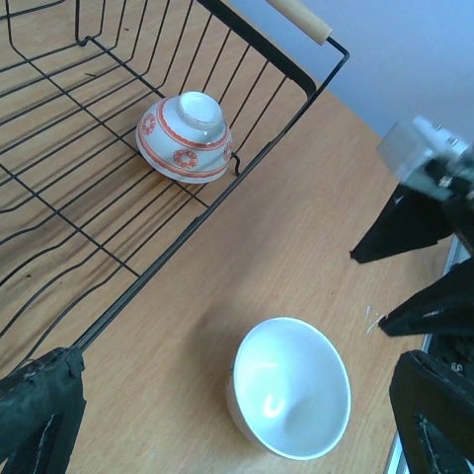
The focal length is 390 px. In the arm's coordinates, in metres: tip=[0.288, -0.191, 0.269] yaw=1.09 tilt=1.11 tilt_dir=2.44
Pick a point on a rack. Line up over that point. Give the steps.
Rack: at (50, 222)
Going straight down, the gripper lands at: (95, 454)
Gap right in the picture ≈ -0.084 m
Gap up in the picture ≈ 0.190 m
Picture right, in the arm's axes = (cos(yaw), sin(yaw)) = (cos(1.09), sin(1.09)) = (0.462, 0.887)
Picture up, in the arm's axes = (-sin(yaw), cos(yaw)) = (-0.887, 0.462)
Move = gap right × picture right + gap up × picture up = -0.084 × (0.462, 0.887) + 0.190 × (-0.887, 0.462) = (-0.207, 0.013) m
Target = tip + move = (0.288, -0.191) + (-0.207, 0.013) = (0.081, -0.178) m
Length of the move = √((-0.207)² + 0.013²) = 0.207 m
Lined up before moving (within 0.02 m)? 0.207 ≥ 0.02, so no
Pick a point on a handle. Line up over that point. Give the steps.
Handle: at (315, 25)
Going straight down, the gripper lands at: (95, 454)
Gap right in the picture ≈ 0.102 m
Gap up in the picture ≈ 0.354 m
Picture right, in the arm's axes = (cos(yaw), sin(yaw)) = (cos(1.09), sin(1.09)) = (0.462, 0.887)
Picture up, in the arm's axes = (-sin(yaw), cos(yaw)) = (-0.887, 0.462)
Move = gap right × picture right + gap up × picture up = 0.102 × (0.462, 0.887) + 0.354 × (-0.887, 0.462) = (-0.267, 0.254) m
Target = tip + move = (0.288, -0.191) + (-0.267, 0.254) = (0.021, 0.063) m
Length of the move = √((-0.267)² + 0.254²) = 0.369 m
Lined up before moving (within 0.02 m)? 0.369 ≥ 0.02, so no
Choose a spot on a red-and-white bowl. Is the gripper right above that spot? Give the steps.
Red-and-white bowl: at (182, 133)
Going straight down, the gripper lands at: (95, 454)
Gap right in the picture ≈ 0.015 m
Gap up in the picture ≈ 0.287 m
Picture right, in the arm's axes = (cos(yaw), sin(yaw)) = (cos(1.09), sin(1.09)) = (0.462, 0.887)
Picture up, in the arm's axes = (-sin(yaw), cos(yaw)) = (-0.887, 0.462)
Move = gap right × picture right + gap up × picture up = 0.015 × (0.462, 0.887) + 0.287 × (-0.887, 0.462) = (-0.248, 0.146) m
Target = tip + move = (0.288, -0.191) + (-0.248, 0.146) = (0.040, -0.045) m
Length of the move = √((-0.248)² + 0.146²) = 0.288 m
Lined up (within 0.02 m)? 0.288 ≥ 0.02, so no
